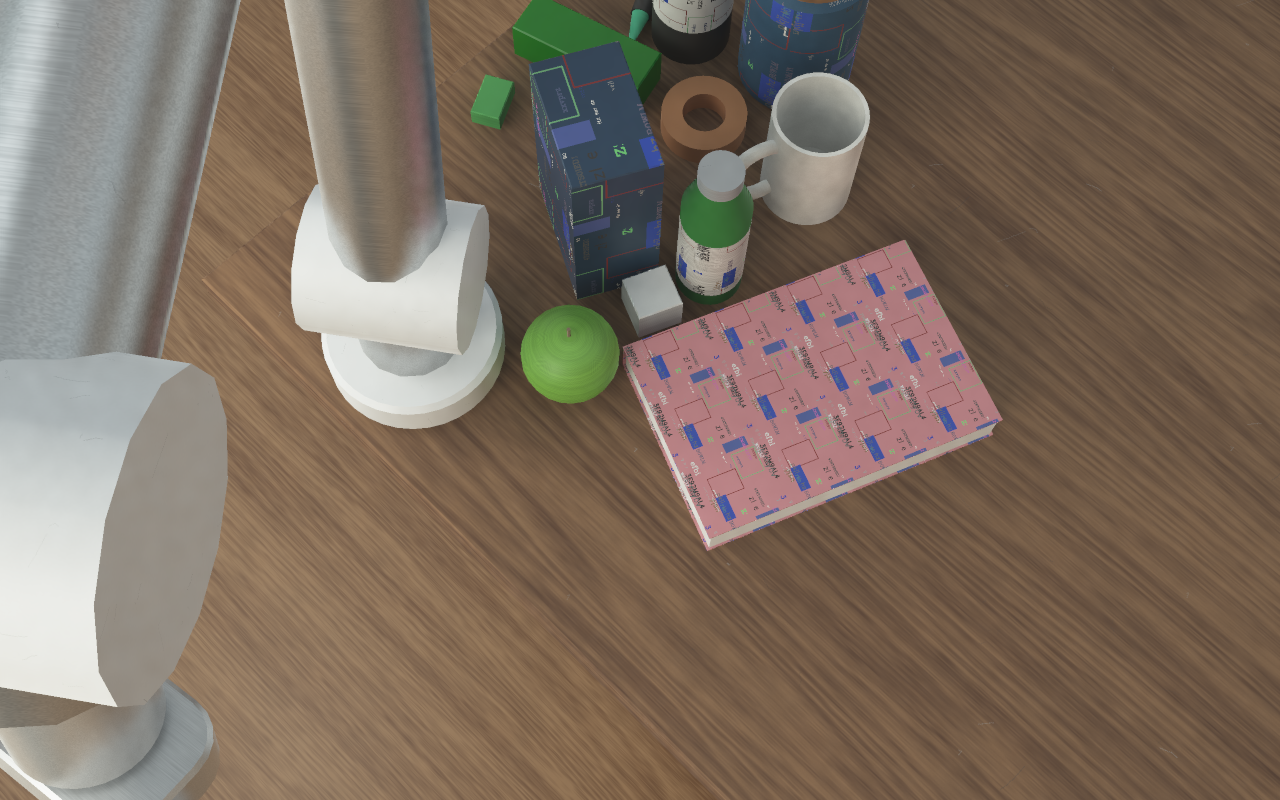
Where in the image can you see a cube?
(652, 300)

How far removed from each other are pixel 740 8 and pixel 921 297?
0.938 feet

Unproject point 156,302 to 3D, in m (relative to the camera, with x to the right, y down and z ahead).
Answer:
(-0.136, -0.027, 0.432)

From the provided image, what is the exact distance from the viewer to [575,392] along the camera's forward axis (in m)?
1.025

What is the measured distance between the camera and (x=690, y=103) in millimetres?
1143

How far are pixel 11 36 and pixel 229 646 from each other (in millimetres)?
1612

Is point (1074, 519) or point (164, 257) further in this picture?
point (1074, 519)

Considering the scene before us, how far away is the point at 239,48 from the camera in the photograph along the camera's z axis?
2.271m

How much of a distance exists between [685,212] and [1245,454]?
42.2cm

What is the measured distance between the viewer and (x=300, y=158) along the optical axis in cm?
220.4

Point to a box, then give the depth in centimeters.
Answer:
(597, 167), 95.2 centimeters

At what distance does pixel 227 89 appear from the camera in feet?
7.364

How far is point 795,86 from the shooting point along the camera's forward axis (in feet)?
3.468

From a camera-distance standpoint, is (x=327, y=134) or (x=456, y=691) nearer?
(x=327, y=134)

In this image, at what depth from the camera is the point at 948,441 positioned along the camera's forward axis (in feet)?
3.373

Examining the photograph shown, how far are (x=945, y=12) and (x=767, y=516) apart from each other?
44.1 cm

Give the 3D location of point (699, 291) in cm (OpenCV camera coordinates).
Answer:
(4.2, -7.6, 107.7)

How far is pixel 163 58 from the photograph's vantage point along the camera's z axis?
436 millimetres

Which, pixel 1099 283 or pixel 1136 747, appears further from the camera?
pixel 1099 283
